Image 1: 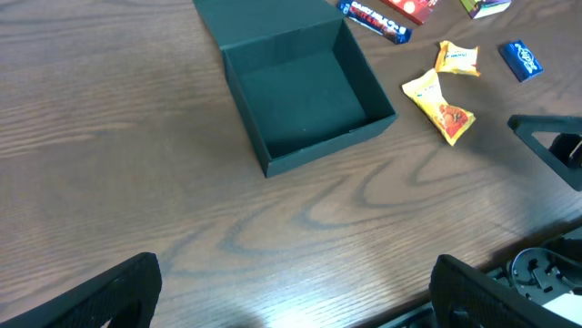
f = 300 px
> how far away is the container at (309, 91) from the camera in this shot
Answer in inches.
19.6 inches
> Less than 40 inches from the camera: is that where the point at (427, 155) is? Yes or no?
yes
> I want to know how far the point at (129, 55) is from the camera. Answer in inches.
19.0 inches
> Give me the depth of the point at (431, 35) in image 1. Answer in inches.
22.4 inches
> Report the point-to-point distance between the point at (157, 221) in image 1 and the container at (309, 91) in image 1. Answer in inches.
12.2 inches
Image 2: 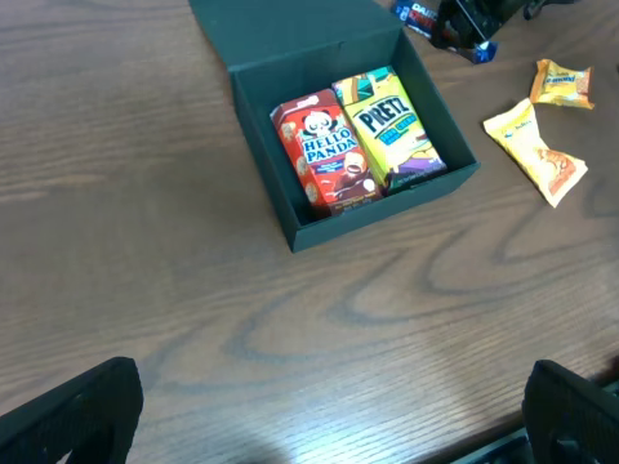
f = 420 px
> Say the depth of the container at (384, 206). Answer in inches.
16.3 inches
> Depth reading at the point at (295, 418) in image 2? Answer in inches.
15.9 inches
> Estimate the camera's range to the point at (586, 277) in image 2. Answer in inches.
18.4 inches
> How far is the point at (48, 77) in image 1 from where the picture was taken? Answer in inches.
17.9 inches
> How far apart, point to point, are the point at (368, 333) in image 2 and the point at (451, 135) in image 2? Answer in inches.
8.9 inches
